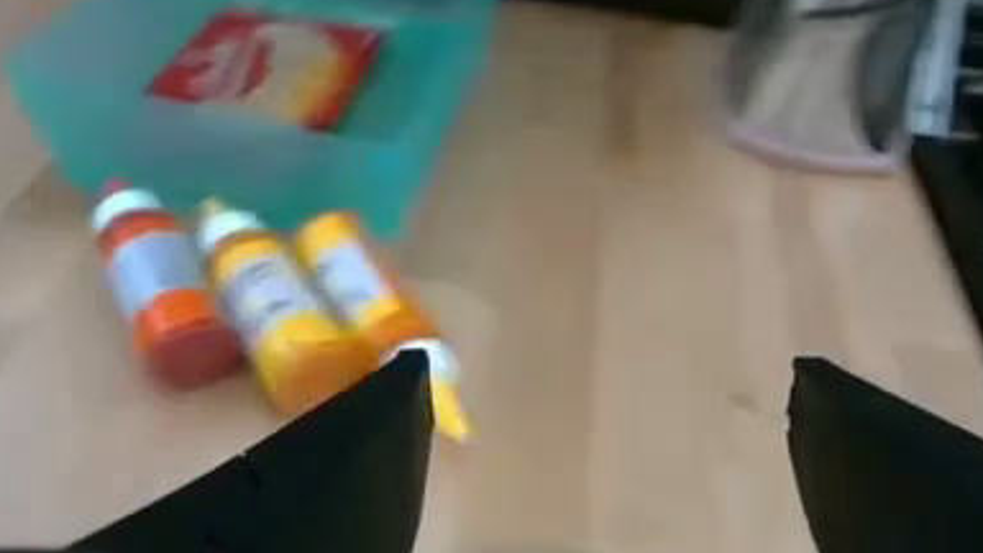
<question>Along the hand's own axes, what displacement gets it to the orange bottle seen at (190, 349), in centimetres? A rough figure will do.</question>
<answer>Using the gripper's own axes, the move from the fingertips to the orange bottle seen at (190, 349) is 14 centimeters to the left, 9 centimeters down and 19 centimeters forward.</answer>
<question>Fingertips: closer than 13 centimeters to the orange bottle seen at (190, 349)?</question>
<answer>No.</answer>
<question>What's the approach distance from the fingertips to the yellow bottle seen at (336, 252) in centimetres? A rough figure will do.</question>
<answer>23 centimeters along the approach axis.</answer>
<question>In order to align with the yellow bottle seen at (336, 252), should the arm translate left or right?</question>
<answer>Confirmed: left.</answer>
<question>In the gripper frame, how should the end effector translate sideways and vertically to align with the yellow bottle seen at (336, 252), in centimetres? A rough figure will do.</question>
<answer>Shift 9 centimeters to the left and 7 centimeters down.</answer>
